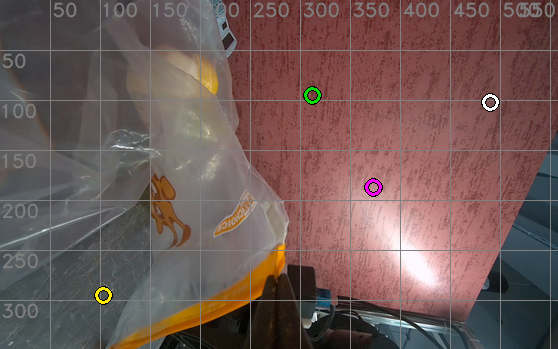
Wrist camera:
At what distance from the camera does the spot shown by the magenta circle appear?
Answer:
25.3 inches.
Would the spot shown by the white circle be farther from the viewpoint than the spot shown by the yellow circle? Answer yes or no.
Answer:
Yes.
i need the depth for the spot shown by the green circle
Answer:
23.0 inches.
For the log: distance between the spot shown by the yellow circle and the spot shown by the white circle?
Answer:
36.2 inches.
